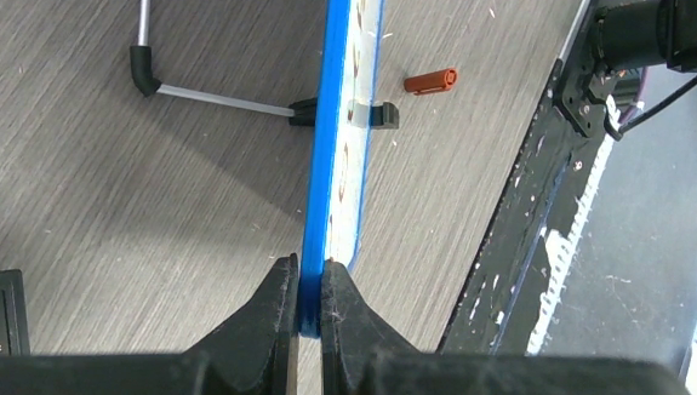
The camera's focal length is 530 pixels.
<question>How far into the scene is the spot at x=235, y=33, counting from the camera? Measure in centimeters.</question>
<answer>Looks like 30.5 centimeters.</answer>
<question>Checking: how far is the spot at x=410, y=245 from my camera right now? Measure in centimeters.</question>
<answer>The spot at x=410, y=245 sits about 40.1 centimeters away.</answer>
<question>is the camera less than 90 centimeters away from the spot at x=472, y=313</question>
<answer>yes</answer>
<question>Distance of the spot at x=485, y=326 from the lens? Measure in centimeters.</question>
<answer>45.8 centimeters.</answer>
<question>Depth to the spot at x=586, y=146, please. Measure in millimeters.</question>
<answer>Approximately 548 millimeters.</answer>
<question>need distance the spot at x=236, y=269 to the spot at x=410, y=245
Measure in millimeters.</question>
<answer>It's about 145 millimeters.</answer>
